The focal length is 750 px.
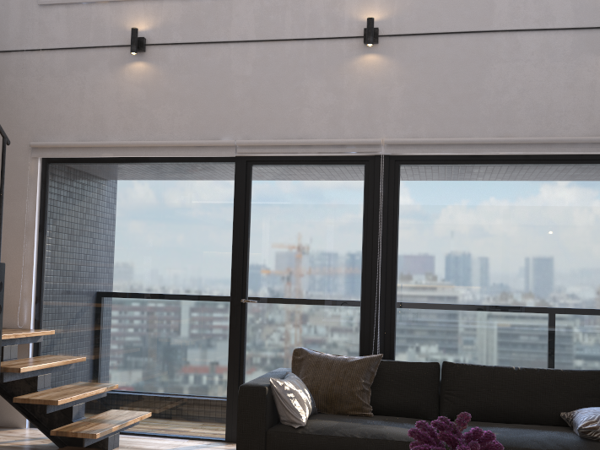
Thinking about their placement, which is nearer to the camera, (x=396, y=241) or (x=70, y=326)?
(x=396, y=241)

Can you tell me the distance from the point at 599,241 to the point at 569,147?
65 centimetres

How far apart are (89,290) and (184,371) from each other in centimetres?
95

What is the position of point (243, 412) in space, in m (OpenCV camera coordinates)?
(-0.30, 1.00, 3.96)

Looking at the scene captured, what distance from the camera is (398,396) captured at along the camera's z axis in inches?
177

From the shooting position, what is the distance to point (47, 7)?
18.9ft

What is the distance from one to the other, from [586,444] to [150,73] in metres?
3.83

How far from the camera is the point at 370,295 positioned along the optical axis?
5138 millimetres

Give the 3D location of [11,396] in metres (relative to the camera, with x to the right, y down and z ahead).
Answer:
(-1.98, 1.17, 5.04)

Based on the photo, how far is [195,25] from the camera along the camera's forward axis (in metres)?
5.53

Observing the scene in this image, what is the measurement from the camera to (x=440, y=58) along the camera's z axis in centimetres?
517

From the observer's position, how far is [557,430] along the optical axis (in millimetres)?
4098

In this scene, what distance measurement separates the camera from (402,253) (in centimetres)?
518

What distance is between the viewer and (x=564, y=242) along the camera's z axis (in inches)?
196

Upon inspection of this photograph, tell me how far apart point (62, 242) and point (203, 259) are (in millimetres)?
1127

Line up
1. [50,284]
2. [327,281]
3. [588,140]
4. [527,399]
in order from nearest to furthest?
[527,399]
[588,140]
[327,281]
[50,284]

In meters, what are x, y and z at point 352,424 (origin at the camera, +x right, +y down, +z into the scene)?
(0.28, 1.08, 4.01)

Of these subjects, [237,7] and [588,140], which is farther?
[237,7]

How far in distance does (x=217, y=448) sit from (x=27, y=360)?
143 centimetres

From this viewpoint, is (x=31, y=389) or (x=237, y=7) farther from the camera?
(x=237, y=7)

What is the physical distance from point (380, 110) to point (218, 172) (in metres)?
1.24

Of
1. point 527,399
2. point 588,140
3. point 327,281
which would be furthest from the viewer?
point 327,281

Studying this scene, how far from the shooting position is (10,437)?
16.8ft
